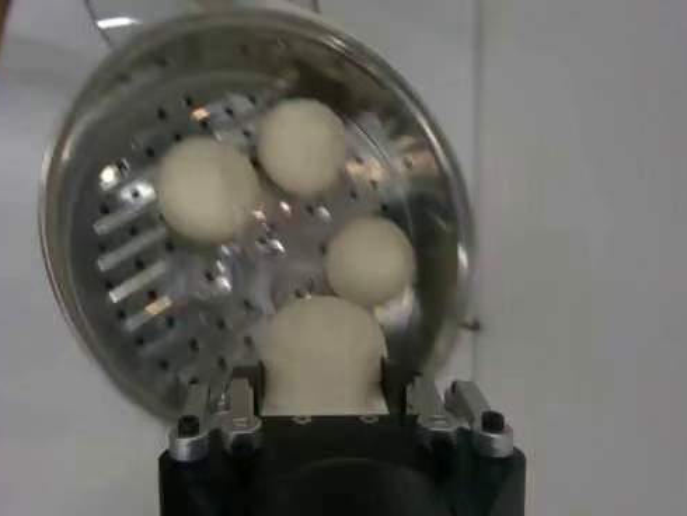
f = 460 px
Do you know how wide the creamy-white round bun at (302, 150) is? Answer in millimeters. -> approximately 67 millimeters
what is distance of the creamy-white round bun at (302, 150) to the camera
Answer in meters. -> approximately 0.344 meters
